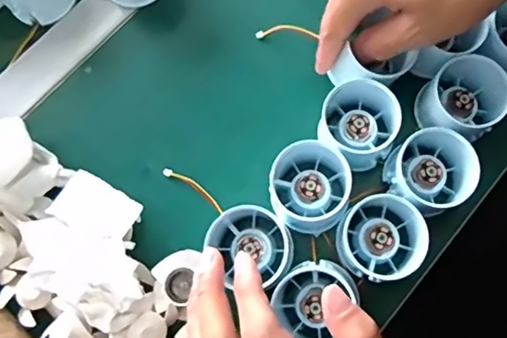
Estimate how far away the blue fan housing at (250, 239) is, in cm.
34.7
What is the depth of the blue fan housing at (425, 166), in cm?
35.1
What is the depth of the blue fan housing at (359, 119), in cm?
36.5
